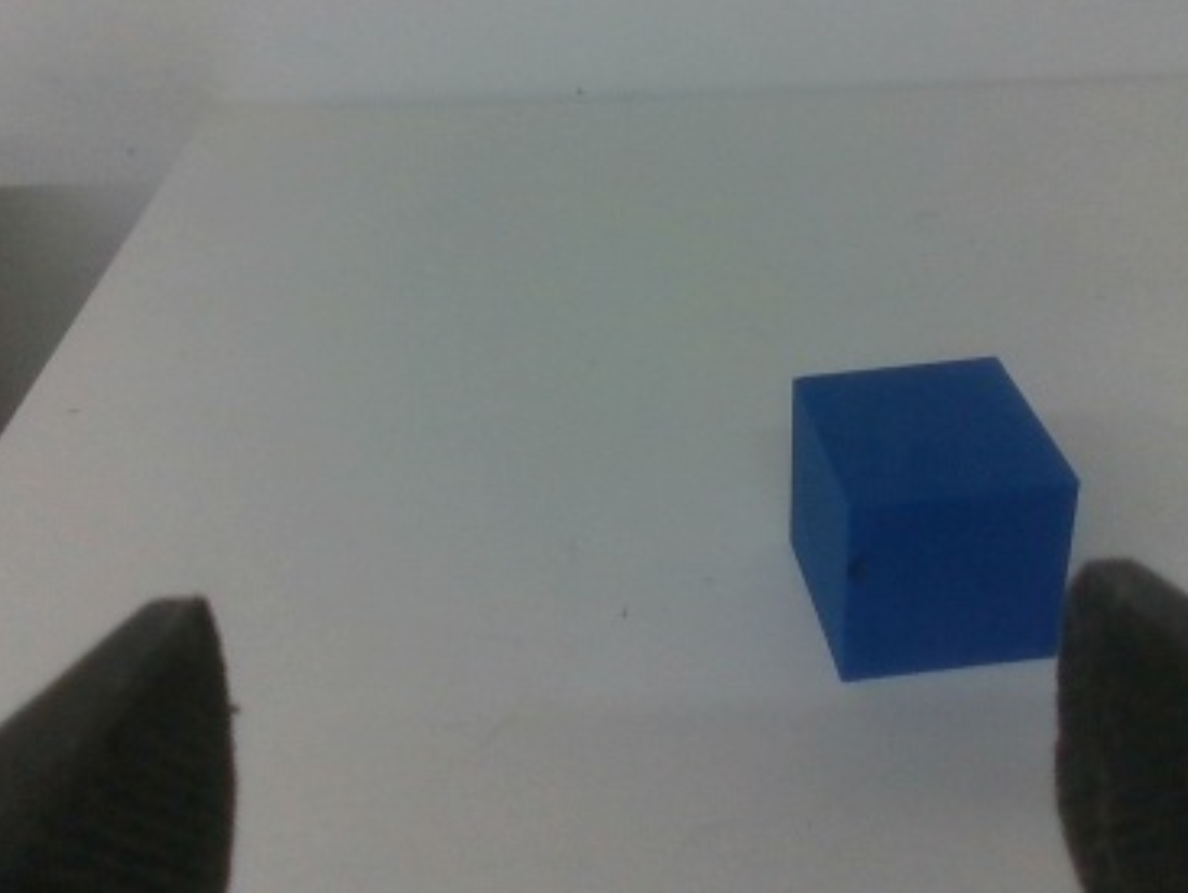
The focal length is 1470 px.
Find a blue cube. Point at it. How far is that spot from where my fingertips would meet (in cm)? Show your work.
Where the fingertips would meet: at (669, 667), depth ≈ 11.9 cm
Blue cube: at (936, 482), depth ≈ 31.0 cm
Forward = object depth − fingertip depth = 31.0 − 11.9 = 19.1 cm
Right of the fingertips ≈ 6.2 cm
Down from the fingertips ≈ 0.7 cm
Straight-line distance = √(forward² + right² + down²) = √(19.1² + 6.2² + 0.7²) = 20.1 cm
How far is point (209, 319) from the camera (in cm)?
49.3
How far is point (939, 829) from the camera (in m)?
0.298
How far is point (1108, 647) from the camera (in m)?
0.107
